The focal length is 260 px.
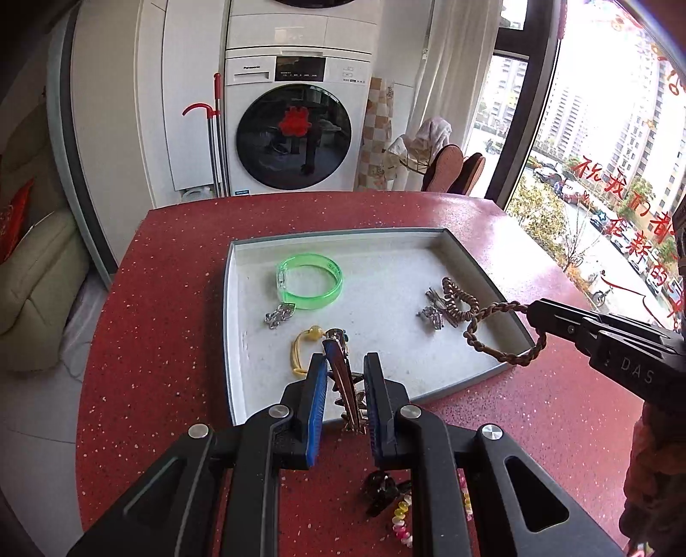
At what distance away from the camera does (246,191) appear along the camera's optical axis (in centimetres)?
109.7

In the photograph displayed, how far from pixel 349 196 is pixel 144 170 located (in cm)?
71.1

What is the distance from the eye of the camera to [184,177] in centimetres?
93.7

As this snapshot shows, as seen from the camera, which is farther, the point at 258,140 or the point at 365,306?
the point at 258,140

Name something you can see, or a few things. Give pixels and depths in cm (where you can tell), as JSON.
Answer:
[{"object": "grey-rimmed white tray", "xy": [232, 322], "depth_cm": 22.8}, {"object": "silver charm", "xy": [278, 314], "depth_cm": 25.2}, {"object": "long toothed hair clip", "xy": [341, 372], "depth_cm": 12.5}, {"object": "brown spiral hair tie", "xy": [458, 300]}, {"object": "yellow cord bracelet", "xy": [300, 347]}, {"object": "green bangle", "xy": [308, 281]}]

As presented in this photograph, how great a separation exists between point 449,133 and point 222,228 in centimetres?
94.8

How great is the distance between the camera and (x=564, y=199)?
2498 mm

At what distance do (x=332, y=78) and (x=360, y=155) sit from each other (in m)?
0.447

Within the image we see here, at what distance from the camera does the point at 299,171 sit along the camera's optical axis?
1.096 m

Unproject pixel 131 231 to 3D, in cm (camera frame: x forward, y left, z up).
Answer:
(71.8, 79.0, 22.6)

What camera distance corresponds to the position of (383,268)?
325 mm

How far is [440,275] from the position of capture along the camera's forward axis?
0.332m

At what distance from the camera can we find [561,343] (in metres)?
0.278

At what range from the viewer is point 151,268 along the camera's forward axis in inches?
11.27

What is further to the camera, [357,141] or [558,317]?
[357,141]

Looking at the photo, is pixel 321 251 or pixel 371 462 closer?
pixel 371 462

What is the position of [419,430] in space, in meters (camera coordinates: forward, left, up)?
(0.070, -0.022, -0.041)

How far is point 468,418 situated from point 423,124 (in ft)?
3.370
